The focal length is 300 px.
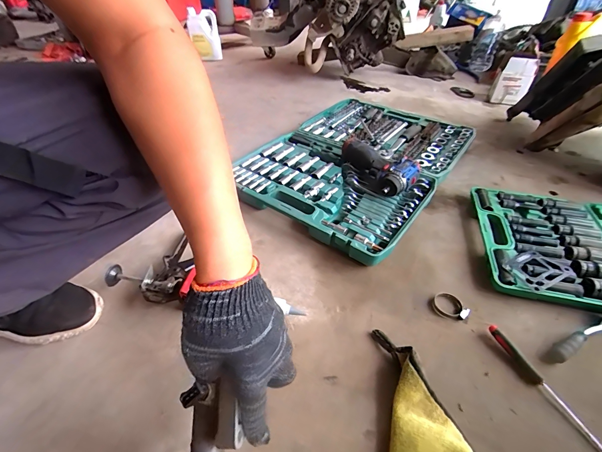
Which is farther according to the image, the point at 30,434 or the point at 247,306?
the point at 30,434

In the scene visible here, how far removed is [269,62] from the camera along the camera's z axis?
5.458ft

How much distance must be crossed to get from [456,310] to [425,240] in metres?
0.170

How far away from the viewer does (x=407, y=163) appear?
0.689 meters

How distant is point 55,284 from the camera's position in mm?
427

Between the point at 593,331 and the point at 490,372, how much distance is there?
0.616ft

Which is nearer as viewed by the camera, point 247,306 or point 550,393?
point 247,306

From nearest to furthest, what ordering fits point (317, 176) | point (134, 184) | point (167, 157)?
point (167, 157)
point (134, 184)
point (317, 176)

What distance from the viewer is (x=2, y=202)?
1.047ft

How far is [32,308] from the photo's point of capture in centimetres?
44.0

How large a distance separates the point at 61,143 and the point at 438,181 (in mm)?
713

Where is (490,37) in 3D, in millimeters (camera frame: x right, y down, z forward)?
(917, -913, 1461)

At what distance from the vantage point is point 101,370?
0.434 meters

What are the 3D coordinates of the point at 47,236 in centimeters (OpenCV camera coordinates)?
(-30.3, 1.2, 36.2)

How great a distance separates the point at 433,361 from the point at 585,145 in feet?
3.138

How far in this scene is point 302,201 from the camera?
67.1 centimetres

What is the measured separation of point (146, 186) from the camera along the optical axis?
32.6 centimetres

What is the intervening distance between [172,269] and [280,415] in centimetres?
29.3

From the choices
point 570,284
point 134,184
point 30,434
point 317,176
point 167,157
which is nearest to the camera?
point 167,157

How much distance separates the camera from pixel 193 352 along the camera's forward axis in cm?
26.2

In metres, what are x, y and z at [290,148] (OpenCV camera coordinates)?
(-0.029, -0.221, 0.860)

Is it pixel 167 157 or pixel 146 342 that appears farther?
pixel 146 342

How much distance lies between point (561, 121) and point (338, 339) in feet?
2.612
